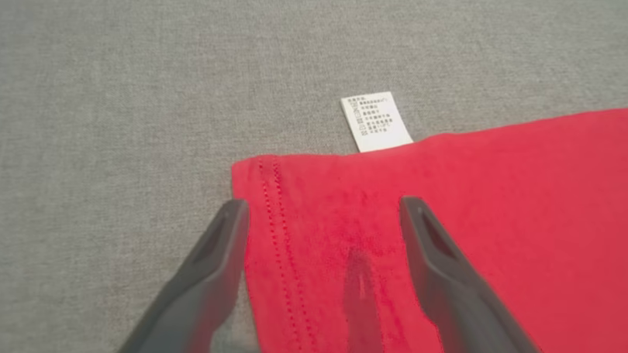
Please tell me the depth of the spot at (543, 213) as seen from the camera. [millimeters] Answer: 165 mm.
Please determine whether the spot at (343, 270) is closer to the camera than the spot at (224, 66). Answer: Yes.
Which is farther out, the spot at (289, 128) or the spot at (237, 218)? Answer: The spot at (289, 128).
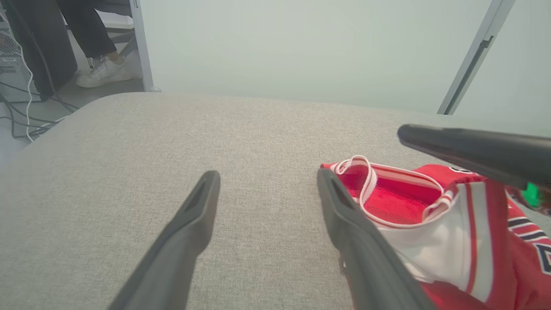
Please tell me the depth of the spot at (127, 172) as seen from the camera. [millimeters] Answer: 273 mm.
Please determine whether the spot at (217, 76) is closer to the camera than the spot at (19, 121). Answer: Yes.
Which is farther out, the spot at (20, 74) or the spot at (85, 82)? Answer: The spot at (85, 82).
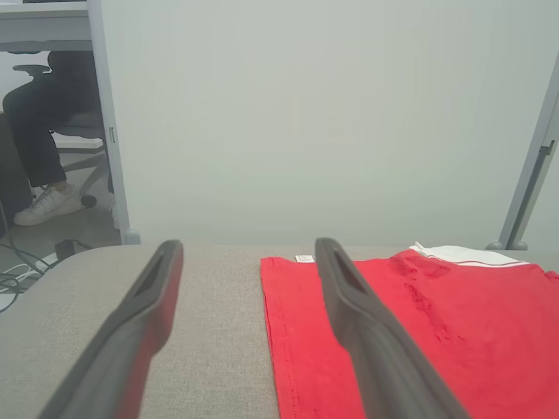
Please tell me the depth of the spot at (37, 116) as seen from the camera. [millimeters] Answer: 1423 mm.
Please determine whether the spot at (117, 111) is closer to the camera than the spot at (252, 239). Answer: Yes.
